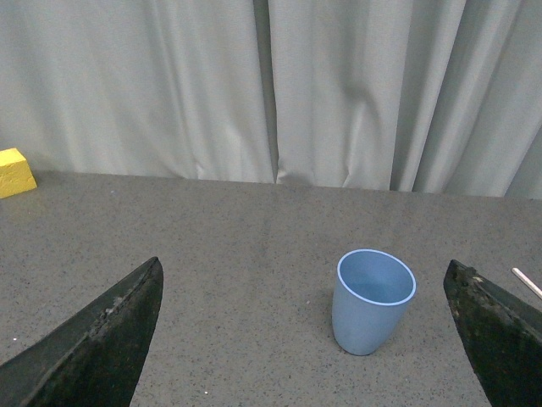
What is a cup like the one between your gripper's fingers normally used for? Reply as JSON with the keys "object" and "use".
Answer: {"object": "cup", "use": "holding drinks"}
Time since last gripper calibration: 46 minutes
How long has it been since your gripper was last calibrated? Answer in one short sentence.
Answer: It has been 46 minutes since my gripper was last calibrated.
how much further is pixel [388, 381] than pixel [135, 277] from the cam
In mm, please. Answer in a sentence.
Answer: Depth-wise, pixel [388, 381] exceeds pixel [135, 277] by 275 mm.
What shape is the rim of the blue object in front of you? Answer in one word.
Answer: Round
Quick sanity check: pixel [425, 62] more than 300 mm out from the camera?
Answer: Yes.
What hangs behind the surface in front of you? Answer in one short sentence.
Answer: A pale grey curtain hangs behind it.
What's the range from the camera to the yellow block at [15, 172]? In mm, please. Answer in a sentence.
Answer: The range from the camera to the yellow block at [15, 172] is 603 mm.
